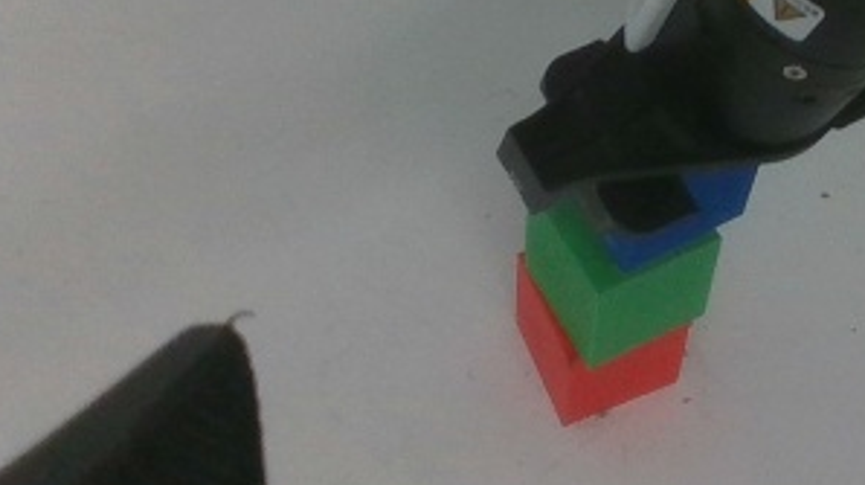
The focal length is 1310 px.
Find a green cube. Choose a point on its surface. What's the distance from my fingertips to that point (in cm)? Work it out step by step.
Where the fingertips would meet: pixel (673, 392), depth ≈ 11.9 cm
Green cube: pixel (613, 306), depth ≈ 44.5 cm
Ahead = object depth − fingertip depth = 44.5 − 11.9 = 32.6 cm
Right of the fingertips ≈ -1.0 cm
Down from the fingertips ≈ 4.9 cm
Straight-line distance = √(ahead² + right² + down²) = √(32.6² + (-1.0)² + 4.9²) = 33.0 cm
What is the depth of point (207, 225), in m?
0.558
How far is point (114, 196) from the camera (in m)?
0.567
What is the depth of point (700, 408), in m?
0.512
